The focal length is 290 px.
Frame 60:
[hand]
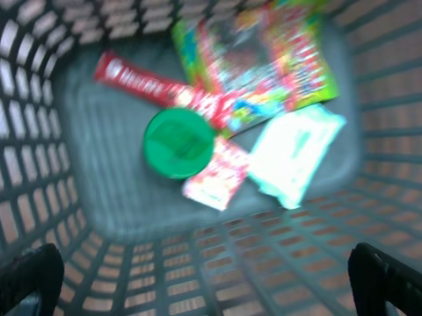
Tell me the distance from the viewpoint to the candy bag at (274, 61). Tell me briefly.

32.0 cm from the camera.

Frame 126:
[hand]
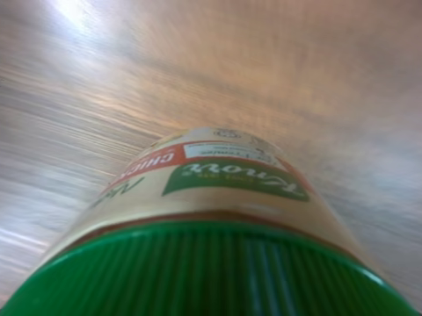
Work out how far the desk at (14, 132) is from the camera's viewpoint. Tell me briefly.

Around 25.6 cm.

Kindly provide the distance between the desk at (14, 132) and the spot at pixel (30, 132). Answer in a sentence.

I'd say 1.5 cm.

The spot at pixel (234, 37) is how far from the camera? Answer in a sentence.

That's 23.5 cm.

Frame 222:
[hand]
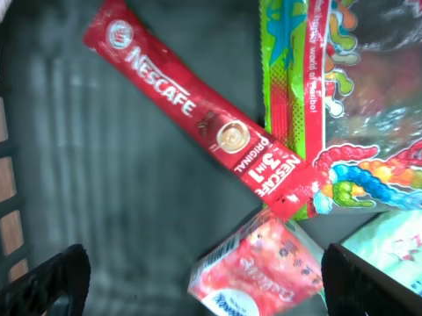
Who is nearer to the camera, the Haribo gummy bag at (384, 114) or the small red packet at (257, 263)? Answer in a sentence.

Pretty sure it's the Haribo gummy bag.

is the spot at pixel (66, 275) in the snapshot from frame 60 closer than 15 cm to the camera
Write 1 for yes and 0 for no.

0

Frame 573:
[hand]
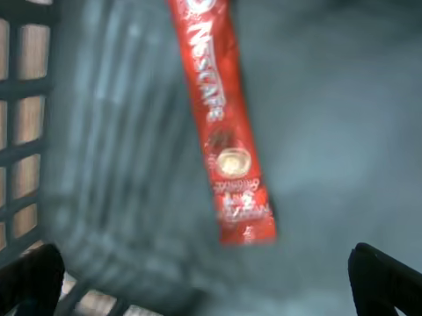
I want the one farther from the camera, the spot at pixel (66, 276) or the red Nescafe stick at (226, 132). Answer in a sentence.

The farther one is the spot at pixel (66, 276).

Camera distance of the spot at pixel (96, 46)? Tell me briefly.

Depth: 15.6 cm.

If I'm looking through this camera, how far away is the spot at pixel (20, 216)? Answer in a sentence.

It's about 16.7 cm away.

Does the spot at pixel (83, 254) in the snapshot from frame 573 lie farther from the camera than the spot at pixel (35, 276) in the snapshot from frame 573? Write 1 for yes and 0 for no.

1

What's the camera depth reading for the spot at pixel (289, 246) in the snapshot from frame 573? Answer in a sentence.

It's roughly 18.0 cm from the lens.

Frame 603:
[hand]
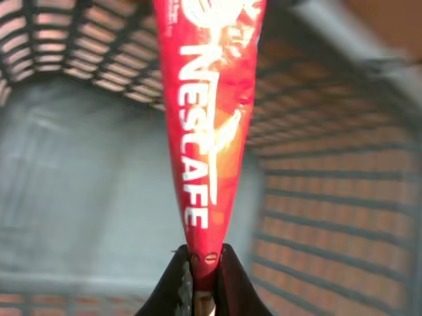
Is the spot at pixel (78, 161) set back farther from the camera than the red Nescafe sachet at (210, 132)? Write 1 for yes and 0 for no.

1

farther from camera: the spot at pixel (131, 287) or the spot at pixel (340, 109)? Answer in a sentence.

I think the spot at pixel (131, 287).

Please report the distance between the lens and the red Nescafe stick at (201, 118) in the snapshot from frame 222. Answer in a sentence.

I'd estimate 15.4 cm.

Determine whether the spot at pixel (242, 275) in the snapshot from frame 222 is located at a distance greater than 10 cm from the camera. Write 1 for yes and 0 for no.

1

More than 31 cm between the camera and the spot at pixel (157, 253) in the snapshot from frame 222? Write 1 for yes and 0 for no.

0

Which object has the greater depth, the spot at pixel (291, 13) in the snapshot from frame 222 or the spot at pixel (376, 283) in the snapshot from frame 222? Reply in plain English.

Probably the spot at pixel (291, 13) in the snapshot from frame 222.

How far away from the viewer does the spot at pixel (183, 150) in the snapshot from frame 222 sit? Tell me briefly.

18.0 cm from the camera.

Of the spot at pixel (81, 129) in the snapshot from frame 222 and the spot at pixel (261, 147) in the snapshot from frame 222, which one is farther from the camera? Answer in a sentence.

I'd go with the spot at pixel (81, 129) in the snapshot from frame 222.

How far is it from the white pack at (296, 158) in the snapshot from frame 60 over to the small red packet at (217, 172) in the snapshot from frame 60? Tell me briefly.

Estimated: 9.8 cm.

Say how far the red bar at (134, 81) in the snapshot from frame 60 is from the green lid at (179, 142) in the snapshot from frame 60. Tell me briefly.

Approximately 10.5 cm.

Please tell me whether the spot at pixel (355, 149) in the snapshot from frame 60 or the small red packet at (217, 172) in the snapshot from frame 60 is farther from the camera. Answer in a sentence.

The spot at pixel (355, 149) in the snapshot from frame 60 sits farther back.

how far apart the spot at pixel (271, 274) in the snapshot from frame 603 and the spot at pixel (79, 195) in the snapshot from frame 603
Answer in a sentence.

They're about 27.9 cm apart.

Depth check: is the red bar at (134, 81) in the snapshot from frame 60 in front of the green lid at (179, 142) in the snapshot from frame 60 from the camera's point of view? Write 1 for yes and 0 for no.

0

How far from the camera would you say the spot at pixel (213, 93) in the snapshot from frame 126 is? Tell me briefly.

Approximately 24.6 cm.

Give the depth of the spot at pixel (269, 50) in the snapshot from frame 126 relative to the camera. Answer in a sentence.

The depth is 23.7 cm.

